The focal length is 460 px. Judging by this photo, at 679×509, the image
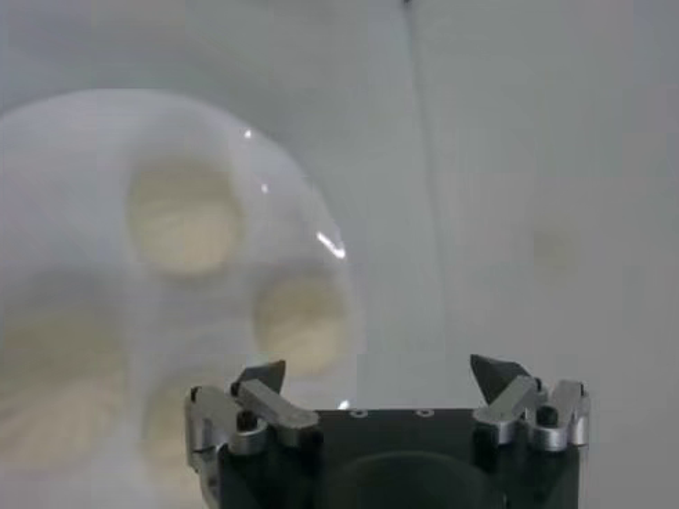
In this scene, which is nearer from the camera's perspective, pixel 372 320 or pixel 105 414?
pixel 105 414

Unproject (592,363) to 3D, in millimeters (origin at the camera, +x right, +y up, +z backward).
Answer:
(260, -111, -452)

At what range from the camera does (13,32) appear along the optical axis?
0.281 meters

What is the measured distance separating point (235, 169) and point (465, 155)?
0.312 meters

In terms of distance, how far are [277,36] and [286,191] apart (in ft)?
0.509

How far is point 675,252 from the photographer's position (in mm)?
404

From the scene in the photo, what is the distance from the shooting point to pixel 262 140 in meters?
0.365

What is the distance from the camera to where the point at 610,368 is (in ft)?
1.445

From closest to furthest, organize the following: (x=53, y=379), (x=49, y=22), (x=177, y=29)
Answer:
1. (x=53, y=379)
2. (x=49, y=22)
3. (x=177, y=29)

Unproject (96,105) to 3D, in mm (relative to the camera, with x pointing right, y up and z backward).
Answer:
(-147, 90, -282)

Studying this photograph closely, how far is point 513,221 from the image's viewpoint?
20.17 inches

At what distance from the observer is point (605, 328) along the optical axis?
44.4cm

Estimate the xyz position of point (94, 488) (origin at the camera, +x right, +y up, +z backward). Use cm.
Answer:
(-14.1, -13.6, -26.5)

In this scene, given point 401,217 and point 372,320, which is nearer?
point 372,320

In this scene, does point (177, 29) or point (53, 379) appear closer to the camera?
point (53, 379)

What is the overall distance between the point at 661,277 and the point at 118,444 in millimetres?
467

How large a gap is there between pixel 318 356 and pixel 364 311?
73 millimetres

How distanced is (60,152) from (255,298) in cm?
16.1

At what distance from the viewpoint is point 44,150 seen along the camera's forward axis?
266mm

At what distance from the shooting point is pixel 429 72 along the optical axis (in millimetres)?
592

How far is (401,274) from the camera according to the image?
1.628 feet

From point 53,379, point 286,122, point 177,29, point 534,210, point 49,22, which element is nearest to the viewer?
point 53,379

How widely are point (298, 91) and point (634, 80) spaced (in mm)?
328
